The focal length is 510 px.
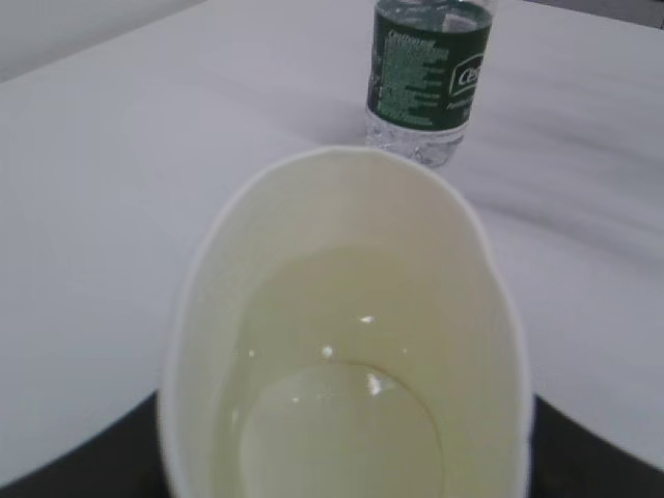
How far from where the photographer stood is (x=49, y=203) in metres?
0.253

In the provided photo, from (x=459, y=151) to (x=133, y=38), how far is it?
0.912 feet

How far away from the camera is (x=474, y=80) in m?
0.269

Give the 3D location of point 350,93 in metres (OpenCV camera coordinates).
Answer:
(0.013, -0.099, 0.365)

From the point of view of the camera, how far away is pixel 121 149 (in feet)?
0.962

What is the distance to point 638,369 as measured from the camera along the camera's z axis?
0.197m

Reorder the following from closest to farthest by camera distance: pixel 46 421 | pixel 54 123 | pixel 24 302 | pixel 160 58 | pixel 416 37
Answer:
1. pixel 46 421
2. pixel 24 302
3. pixel 416 37
4. pixel 54 123
5. pixel 160 58

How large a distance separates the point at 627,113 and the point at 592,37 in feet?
0.484

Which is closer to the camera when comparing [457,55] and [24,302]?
[24,302]

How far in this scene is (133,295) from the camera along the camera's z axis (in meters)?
0.213

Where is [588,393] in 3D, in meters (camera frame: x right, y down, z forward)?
(0.094, 0.059, 0.189)

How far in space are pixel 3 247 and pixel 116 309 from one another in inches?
2.68

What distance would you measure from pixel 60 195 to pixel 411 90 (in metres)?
0.185

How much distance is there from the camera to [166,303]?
210 millimetres

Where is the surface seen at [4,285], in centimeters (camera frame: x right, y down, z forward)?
(-13.5, 2.2, 21.2)

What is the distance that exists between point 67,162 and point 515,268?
23.9 cm

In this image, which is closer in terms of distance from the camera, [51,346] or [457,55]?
[51,346]

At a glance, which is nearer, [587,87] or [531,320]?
[531,320]

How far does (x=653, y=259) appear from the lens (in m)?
0.245

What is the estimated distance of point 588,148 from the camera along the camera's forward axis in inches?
12.71

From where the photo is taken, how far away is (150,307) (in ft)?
0.683

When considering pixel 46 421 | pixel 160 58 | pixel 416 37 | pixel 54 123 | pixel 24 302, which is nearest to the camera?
pixel 46 421

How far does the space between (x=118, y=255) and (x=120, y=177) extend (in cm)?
6.1
